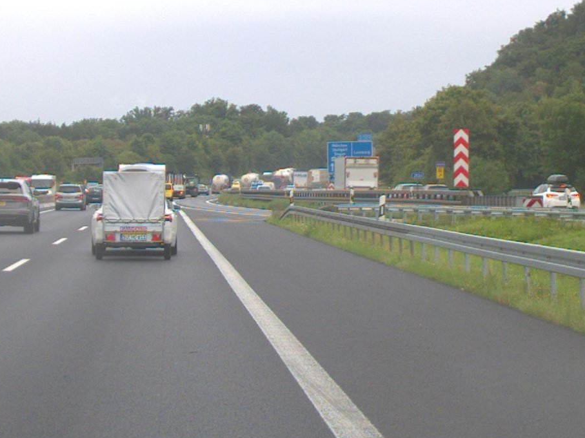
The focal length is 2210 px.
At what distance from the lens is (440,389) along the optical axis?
1677cm

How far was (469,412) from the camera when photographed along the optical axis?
15.0 m

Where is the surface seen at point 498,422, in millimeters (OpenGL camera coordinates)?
(1320, -1299, -14275)

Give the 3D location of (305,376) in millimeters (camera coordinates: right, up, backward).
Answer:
(104, -1251, -17673)

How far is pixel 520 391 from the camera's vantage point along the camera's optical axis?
1651 centimetres

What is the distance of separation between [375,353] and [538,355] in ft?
4.92

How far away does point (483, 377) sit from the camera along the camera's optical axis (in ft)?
58.7

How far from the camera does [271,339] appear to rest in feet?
70.8

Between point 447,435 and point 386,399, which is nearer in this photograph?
point 447,435

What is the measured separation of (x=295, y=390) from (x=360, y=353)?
3.76 meters

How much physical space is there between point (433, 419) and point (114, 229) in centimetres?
3033

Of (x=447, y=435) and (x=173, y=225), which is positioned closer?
(x=447, y=435)

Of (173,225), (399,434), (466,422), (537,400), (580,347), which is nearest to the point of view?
(399,434)

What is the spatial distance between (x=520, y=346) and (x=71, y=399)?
637 cm

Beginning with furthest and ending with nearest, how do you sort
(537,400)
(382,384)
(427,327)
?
(427,327), (382,384), (537,400)

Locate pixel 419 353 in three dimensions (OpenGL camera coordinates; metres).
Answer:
(1.15, -1.21, -20.02)

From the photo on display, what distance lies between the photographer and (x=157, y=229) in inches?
1719

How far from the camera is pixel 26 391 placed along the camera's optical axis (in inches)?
638

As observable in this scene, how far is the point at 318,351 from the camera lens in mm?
20232

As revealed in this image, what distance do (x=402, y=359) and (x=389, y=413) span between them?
15.5 feet

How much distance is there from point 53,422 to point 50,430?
546 mm

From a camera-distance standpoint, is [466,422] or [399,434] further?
[466,422]

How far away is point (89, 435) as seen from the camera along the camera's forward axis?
13.2m
